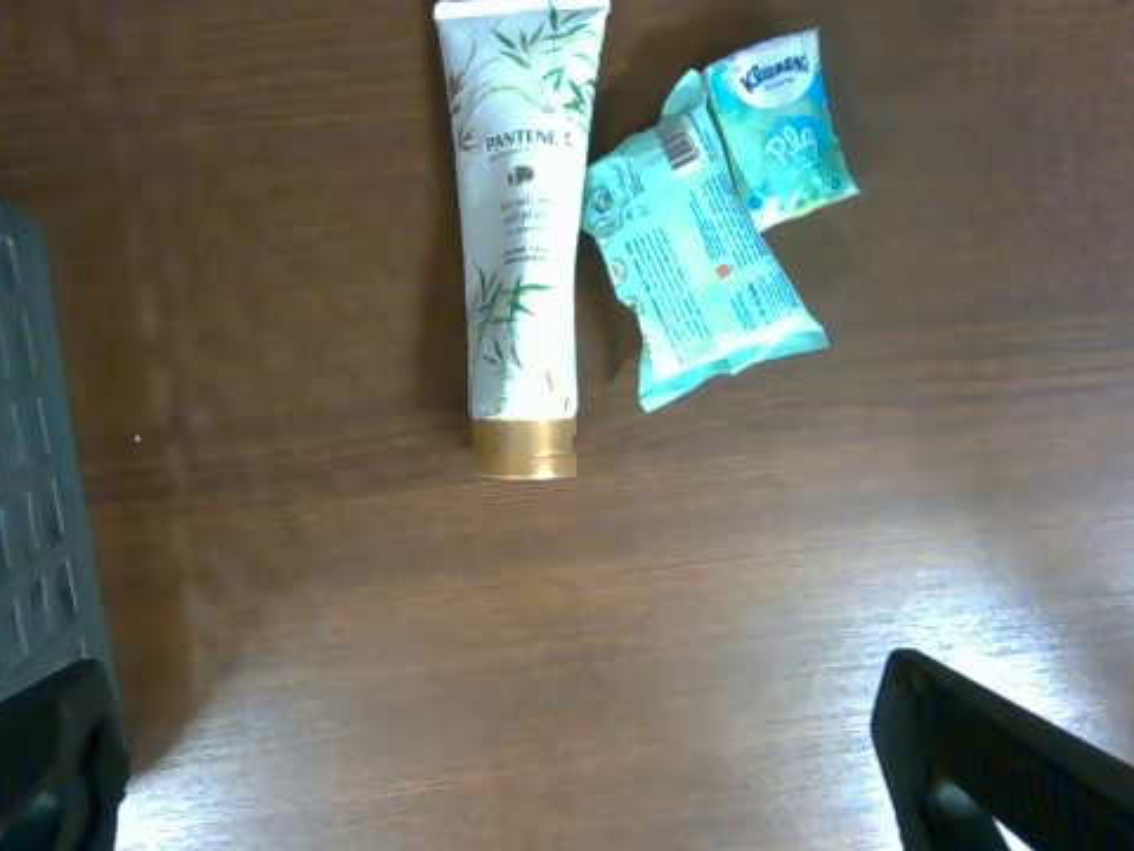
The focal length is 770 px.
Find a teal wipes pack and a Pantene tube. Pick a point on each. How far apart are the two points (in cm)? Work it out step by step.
Teal wipes pack: pixel (702, 284), depth ~ 32.7 cm
Pantene tube: pixel (518, 43), depth ~ 32.8 cm
Offset across the image ~ 13.0 cm
Depth offset = 32.8 - 32.7 = 0.1 cm
Distance = sqrt(offset across the image**2 + depth offset**2) = sqrt(13.0**2 + 0.1**2) = 13.0 cm
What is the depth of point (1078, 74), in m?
0.35
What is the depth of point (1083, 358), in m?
0.37
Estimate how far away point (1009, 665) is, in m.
0.40
